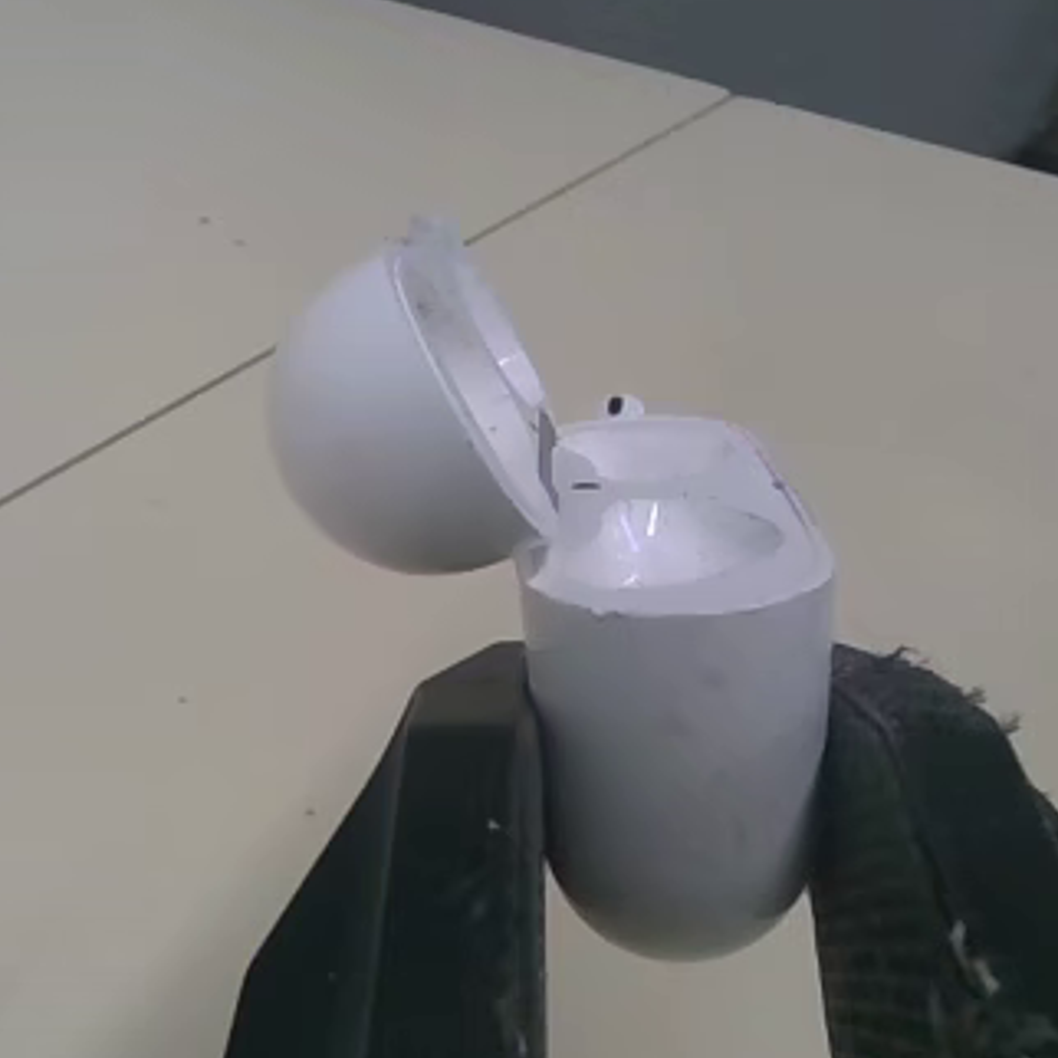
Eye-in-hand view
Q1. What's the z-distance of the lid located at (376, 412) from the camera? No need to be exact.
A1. 3 inches.

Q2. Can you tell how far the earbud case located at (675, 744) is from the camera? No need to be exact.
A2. 3 inches.

